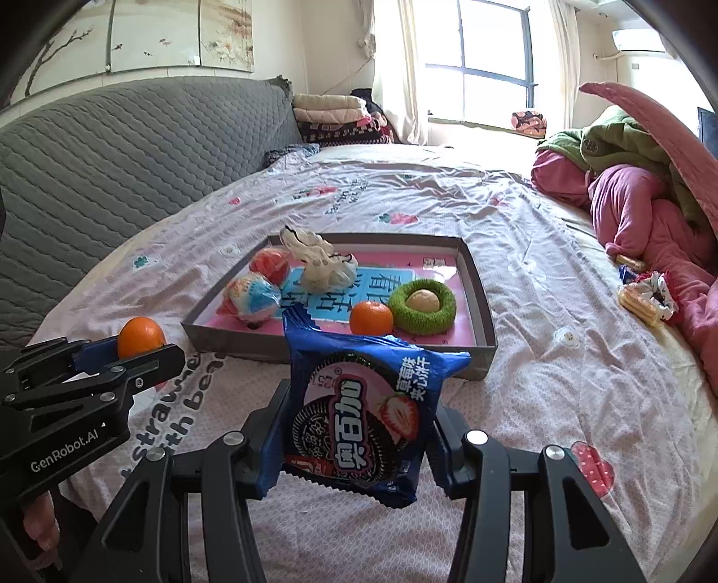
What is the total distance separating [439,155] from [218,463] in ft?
4.90

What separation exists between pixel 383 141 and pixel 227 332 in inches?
77.35

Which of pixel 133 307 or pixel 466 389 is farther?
pixel 133 307

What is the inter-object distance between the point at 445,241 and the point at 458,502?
332 millimetres

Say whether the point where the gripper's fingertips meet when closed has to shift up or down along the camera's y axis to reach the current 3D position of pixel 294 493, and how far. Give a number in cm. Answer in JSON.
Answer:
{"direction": "down", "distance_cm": 8.5}

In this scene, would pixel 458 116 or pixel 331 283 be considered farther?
pixel 458 116

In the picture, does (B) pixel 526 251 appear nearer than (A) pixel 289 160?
Yes

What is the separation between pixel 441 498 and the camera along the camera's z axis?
144 mm

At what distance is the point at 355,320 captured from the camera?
0.24 meters

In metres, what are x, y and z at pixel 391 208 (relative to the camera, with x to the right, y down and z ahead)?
(0.076, -0.225, 0.552)

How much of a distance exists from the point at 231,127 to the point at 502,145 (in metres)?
2.57

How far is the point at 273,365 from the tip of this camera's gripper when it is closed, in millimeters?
138

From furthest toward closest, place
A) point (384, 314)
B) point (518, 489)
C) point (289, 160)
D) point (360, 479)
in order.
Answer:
point (289, 160)
point (384, 314)
point (360, 479)
point (518, 489)

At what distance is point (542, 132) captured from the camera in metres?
1.91

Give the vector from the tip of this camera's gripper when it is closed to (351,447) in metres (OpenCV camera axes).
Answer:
(-0.003, 0.009, -0.042)

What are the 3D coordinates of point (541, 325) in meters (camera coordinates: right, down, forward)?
(0.209, 0.013, 0.260)

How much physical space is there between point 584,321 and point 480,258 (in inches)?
7.15

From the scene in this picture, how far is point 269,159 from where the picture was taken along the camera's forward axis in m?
1.23

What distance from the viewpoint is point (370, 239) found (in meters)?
0.40

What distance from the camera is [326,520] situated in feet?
0.45

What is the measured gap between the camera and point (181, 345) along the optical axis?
265 millimetres

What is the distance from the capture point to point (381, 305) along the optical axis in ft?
0.81

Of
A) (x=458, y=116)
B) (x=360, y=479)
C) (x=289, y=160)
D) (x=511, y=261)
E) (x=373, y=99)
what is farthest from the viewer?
(x=458, y=116)

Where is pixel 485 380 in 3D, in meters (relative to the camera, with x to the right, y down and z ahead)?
(0.112, 0.057, 0.215)

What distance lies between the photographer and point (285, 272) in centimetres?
32.0

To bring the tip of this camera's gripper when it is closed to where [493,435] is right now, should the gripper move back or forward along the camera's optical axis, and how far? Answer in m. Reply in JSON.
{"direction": "forward", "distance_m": 0.043}

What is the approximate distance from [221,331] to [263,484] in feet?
0.66
